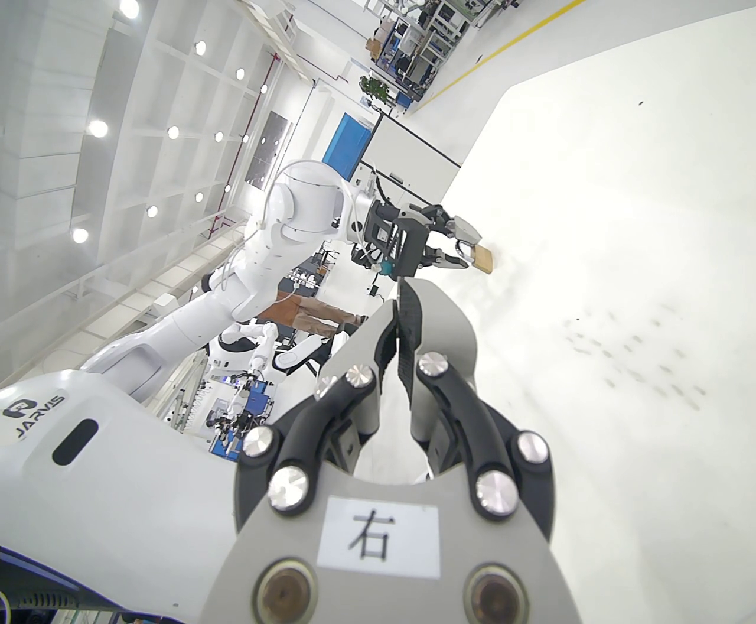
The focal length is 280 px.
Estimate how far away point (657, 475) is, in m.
0.166
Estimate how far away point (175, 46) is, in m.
3.283
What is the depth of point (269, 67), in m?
5.432
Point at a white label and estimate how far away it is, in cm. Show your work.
Location: (366, 536)
Endpoints: (322, 531), (439, 543)
Apparent span = sqrt((439 - 322)^2 + (543 - 531)^2) = 118 px
True span ≈ 2.2 cm
Depth = focal length * true span / apparent span = 280 * 2.2 / 118 = 5.2 cm
